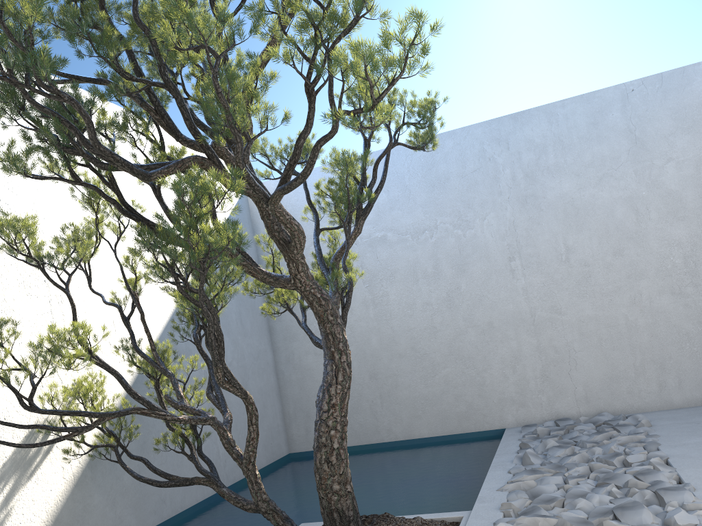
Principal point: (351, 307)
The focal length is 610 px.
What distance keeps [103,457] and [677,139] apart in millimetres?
4953

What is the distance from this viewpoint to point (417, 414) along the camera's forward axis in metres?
5.67

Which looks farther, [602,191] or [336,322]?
[602,191]

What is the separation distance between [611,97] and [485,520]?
3.87 metres

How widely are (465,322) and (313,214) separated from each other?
2.58 meters

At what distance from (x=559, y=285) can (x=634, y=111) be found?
157 centimetres

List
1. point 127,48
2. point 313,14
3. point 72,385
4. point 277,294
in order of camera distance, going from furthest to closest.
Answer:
point 277,294 > point 72,385 > point 127,48 > point 313,14

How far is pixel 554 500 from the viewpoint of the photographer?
300cm

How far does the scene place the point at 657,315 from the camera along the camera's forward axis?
502 centimetres

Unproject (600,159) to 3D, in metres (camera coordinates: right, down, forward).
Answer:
(2.12, -1.25, 5.17)

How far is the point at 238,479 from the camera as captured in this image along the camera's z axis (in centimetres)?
510

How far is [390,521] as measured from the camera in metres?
2.88

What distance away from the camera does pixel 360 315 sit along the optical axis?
5.85 metres

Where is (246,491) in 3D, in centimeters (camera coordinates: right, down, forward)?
(-84, 148, 487)

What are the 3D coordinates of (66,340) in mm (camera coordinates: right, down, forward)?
(-1179, 140, 2517)

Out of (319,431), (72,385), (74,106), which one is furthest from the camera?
(72,385)

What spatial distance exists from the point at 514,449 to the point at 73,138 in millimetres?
3539

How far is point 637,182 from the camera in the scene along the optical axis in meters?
5.07

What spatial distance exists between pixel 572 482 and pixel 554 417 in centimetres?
199

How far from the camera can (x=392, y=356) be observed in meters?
5.74

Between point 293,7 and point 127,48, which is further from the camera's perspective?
point 127,48

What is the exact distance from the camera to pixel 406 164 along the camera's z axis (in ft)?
18.7

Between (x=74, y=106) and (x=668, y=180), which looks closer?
(x=74, y=106)
